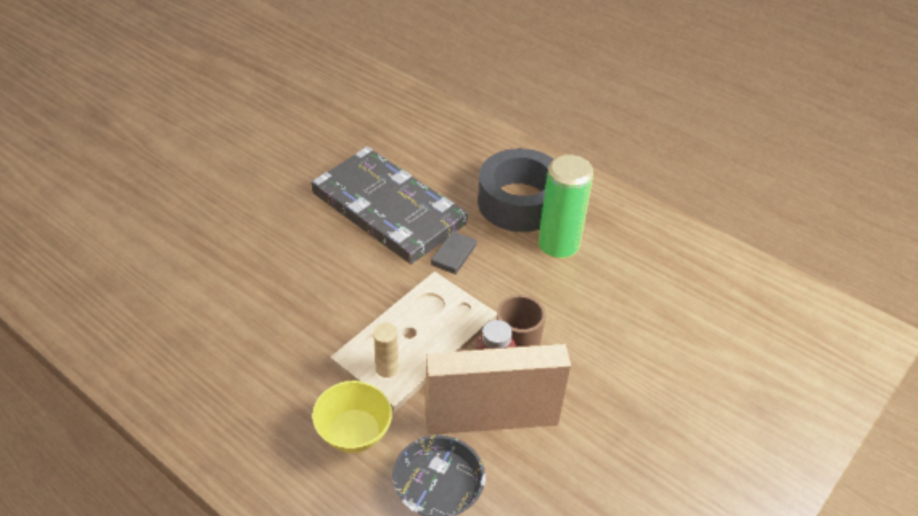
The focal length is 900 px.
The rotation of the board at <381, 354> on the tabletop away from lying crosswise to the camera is 49°.
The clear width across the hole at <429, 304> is 3.8 centimetres.
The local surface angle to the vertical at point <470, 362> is 90°.
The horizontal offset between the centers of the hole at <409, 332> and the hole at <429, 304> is 5.0 centimetres.
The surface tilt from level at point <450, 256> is 1°.
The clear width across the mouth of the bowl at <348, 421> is 8.0 centimetres.
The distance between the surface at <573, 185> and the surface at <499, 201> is 13.0 centimetres.
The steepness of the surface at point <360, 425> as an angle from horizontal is 0°.
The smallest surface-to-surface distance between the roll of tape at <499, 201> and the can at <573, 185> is 1.0 centimetres.
